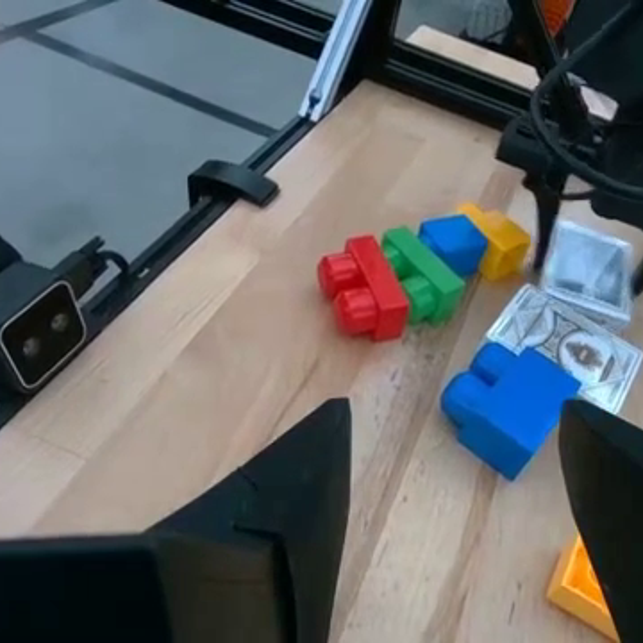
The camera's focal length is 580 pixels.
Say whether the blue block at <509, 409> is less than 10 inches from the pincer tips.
yes
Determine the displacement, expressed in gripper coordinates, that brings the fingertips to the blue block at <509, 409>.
right 1.8 inches; down 3.7 inches; forward 6.9 inches
